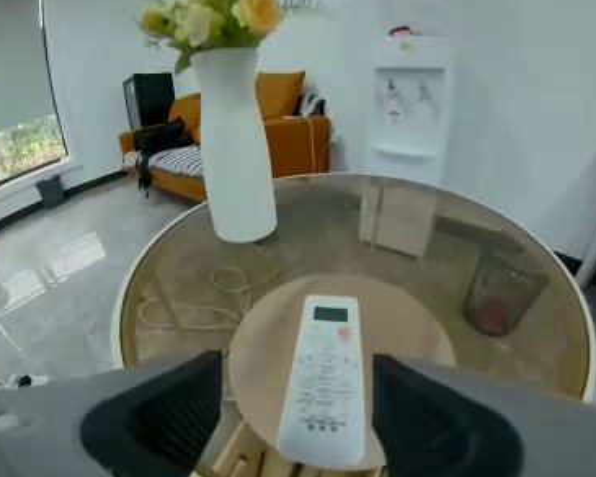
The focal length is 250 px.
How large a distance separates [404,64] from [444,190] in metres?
0.541

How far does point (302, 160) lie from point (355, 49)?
63.9 centimetres

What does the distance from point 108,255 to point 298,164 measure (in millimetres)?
1139

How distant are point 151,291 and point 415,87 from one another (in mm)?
939

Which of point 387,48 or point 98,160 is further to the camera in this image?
point 98,160

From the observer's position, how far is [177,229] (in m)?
0.377

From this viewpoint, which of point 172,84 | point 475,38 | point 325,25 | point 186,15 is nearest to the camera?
point 186,15

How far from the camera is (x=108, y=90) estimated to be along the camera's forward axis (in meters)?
2.096

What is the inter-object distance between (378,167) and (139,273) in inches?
35.50

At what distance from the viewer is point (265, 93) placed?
131.1 cm

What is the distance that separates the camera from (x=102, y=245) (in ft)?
4.040

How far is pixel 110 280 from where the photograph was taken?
0.962 m

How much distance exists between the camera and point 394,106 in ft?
2.628

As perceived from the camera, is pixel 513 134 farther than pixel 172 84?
No

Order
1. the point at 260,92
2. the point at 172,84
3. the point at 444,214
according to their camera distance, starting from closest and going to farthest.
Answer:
the point at 444,214
the point at 260,92
the point at 172,84

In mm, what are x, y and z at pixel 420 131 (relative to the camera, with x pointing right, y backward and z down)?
(440, -784, -381)

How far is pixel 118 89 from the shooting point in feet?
7.104

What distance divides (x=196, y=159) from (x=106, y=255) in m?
0.728

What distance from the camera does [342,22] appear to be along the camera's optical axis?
0.992 meters

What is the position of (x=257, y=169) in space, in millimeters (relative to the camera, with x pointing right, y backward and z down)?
(-50, -293, -86)

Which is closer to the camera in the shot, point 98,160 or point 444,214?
point 444,214

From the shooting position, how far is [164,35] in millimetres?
229

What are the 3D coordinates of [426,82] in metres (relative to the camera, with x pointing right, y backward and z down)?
(0.435, -0.684, -0.521)
